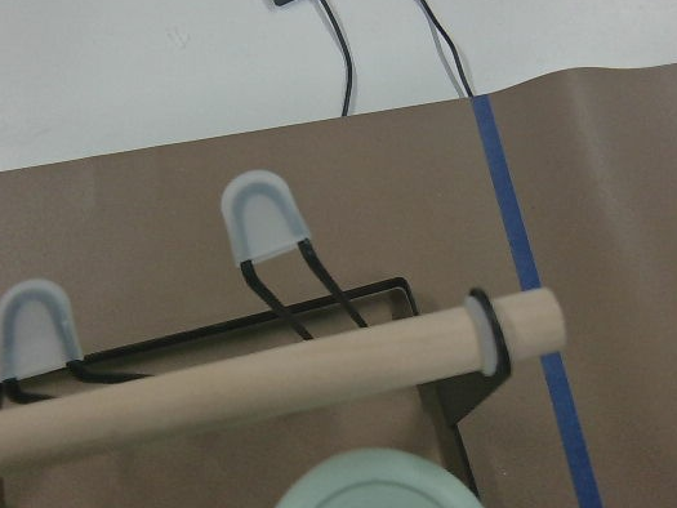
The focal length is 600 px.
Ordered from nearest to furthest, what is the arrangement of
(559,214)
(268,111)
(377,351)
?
1. (377,351)
2. (559,214)
3. (268,111)

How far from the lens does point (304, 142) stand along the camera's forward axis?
348 millimetres

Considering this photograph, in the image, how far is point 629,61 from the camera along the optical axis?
0.470 meters

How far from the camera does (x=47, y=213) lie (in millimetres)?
348

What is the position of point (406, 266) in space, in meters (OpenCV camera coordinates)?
(0.036, 0.006, 0.317)

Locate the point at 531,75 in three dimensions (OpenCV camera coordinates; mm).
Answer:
(155, -143, 473)

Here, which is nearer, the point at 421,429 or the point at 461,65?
the point at 421,429

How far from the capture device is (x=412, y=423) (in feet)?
0.944

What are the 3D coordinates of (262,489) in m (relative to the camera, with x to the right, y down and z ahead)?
(-0.036, 0.110, 0.284)

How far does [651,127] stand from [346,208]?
0.177 m

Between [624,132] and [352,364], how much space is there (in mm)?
274

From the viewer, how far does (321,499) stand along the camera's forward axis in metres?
0.139

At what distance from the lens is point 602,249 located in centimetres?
31.0

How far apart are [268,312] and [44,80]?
33.6 cm

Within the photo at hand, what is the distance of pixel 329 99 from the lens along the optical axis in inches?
18.82

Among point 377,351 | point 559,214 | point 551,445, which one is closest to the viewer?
point 377,351

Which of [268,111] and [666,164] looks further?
[268,111]

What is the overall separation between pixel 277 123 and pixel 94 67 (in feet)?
0.554

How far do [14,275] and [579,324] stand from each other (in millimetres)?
304

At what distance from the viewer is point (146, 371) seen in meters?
0.310

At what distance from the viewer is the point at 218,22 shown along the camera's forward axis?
0.512 m

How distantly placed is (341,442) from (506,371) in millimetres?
180

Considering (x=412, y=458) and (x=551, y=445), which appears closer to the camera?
(x=412, y=458)
